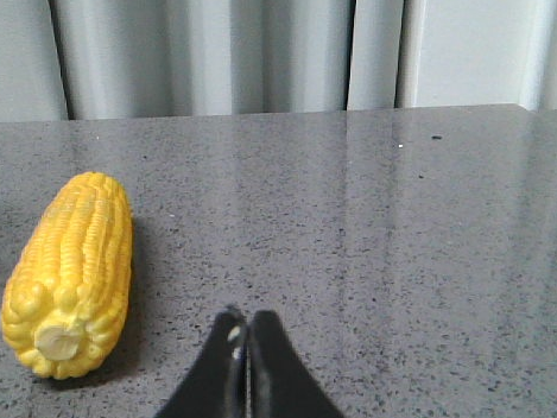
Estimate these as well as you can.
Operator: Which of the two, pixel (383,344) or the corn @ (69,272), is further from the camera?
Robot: Pixel (383,344)
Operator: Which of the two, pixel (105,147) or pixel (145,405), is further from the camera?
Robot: Pixel (105,147)
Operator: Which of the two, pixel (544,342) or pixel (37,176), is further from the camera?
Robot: Pixel (37,176)
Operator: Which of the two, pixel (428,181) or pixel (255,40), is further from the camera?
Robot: Pixel (255,40)
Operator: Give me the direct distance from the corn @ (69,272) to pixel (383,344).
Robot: Approx. 141 mm
